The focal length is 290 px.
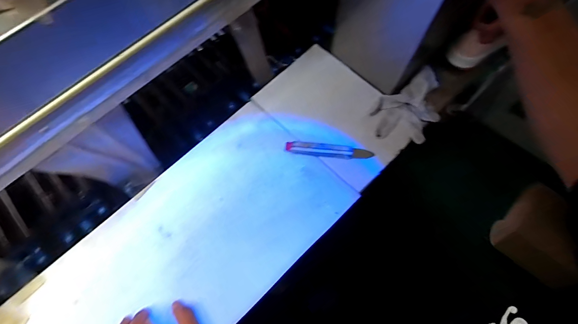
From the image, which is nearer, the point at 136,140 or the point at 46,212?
the point at 136,140

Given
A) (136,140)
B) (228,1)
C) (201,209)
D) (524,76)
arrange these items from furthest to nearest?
(201,209)
(136,140)
(228,1)
(524,76)

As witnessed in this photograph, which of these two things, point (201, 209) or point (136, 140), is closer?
point (136, 140)

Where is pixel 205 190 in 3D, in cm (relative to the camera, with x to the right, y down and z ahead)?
(-15.6, 5.3, 53.7)

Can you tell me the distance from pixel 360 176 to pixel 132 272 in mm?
439

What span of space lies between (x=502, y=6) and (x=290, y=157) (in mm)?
370

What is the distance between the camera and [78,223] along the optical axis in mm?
579

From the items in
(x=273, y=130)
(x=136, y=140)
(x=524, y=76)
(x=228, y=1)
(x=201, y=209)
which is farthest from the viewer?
(x=273, y=130)

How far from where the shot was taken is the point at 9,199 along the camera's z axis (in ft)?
1.98

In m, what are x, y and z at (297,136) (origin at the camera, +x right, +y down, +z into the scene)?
(0.017, -0.052, 0.573)

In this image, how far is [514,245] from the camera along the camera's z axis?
1.01m

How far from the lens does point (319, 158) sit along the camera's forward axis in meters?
0.55

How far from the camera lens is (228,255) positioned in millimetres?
503

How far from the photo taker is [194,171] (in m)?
0.55

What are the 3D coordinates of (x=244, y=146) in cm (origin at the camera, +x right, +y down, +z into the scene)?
(-8.8, -3.1, 56.3)

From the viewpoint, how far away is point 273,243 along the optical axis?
50.9 centimetres

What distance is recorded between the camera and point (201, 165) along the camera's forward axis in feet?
1.81

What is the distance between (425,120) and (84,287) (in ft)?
2.28

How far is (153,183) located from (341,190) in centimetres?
35.8

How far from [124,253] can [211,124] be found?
303 millimetres

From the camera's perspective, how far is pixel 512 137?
1.16 m

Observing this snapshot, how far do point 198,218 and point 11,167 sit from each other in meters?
0.26

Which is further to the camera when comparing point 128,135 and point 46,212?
point 46,212
